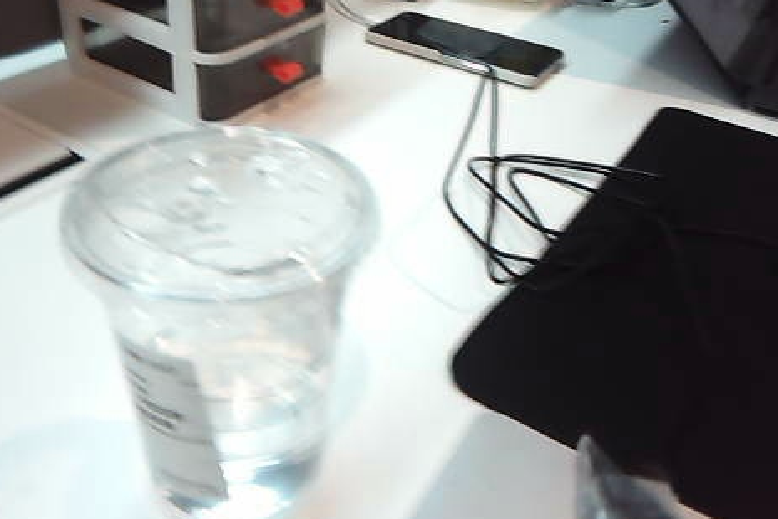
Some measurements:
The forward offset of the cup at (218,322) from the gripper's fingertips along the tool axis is 9.4 centimeters.
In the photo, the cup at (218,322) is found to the left of the gripper.
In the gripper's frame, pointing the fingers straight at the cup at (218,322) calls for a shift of 2.7 centimeters left and 5.5 centimeters down.
